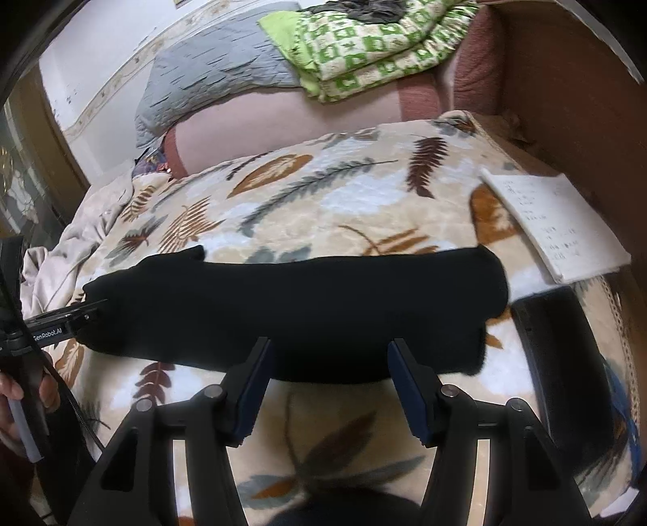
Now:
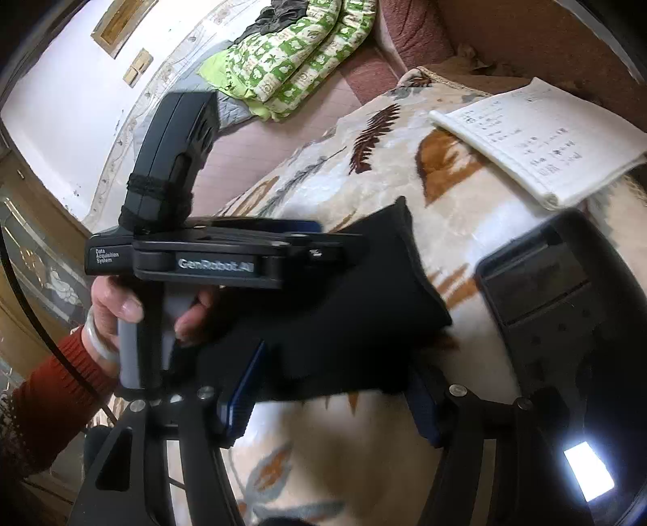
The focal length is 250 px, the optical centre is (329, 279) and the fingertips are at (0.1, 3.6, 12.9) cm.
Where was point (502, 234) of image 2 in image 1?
[526, 287]
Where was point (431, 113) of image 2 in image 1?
[483, 168]
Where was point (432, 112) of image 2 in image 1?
[483, 168]
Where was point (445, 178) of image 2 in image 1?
[490, 231]
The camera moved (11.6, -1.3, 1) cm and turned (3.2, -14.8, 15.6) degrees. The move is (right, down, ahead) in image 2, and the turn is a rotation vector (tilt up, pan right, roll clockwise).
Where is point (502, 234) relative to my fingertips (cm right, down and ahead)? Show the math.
Match in image 1: (526, 287)
Lens distortion: too large to triangulate
Depth ≈ 11.5 cm
Right of the camera ≈ 9.7 cm
Down from the camera ≈ -2.5 cm
Offset = (right, down, depth) - fingertips = (9.7, -2.5, 11.5) - (0.1, 3.6, 12.9) = (9.6, -6.1, -1.4) cm
Between the fingers? no
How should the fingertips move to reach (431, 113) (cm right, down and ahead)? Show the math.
Match in image 1: (483, 168)
Lens distortion: too large to triangulate
Depth ≈ 21.2 cm
Right of the camera ≈ 11.1 cm
Down from the camera ≈ -18.2 cm
Offset = (right, down, depth) - fingertips = (11.1, -18.2, 21.2) - (0.1, 3.6, 12.9) = (11.0, -21.8, 8.3) cm
Between the fingers? no
